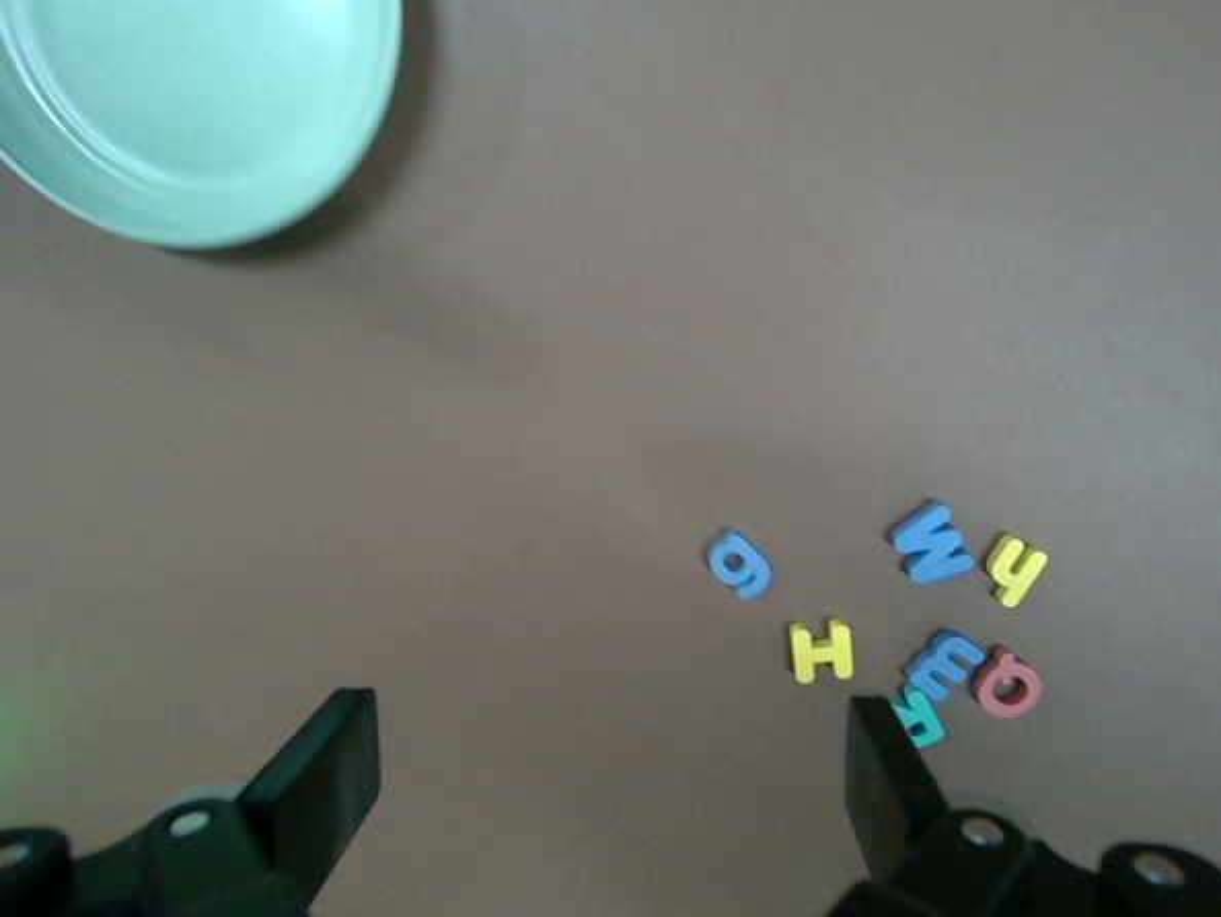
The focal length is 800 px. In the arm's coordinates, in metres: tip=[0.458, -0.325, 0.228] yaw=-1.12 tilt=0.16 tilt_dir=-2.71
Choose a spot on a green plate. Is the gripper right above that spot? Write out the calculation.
Green plate: at (186, 72)
Where the gripper would land: (644, 441)
Error right in the image ≈ -0.194 m
Error up in the image ≈ 0.171 m
Image right, in the arm's axes = (cos(yaw), sin(yaw)) = (cos(-1.12), sin(-1.12)) = (0.436, -0.900)
Image up, in the arm's axes = (-sin(yaw), cos(yaw)) = (0.900, 0.436)
Move = error right * image right + error up * image up = -0.194 * (0.436, -0.900) + 0.171 * (0.900, 0.436) = (0.069, 0.249) m
New position = tip + move = (0.458, -0.325) + (0.069, 0.249) = (0.527, -0.076) m
Distance to move = sqrt(0.069^2 + 0.249^2) = 0.258 m
Lined up (within 0.02 m)? 0.258 >= 0.02, so no
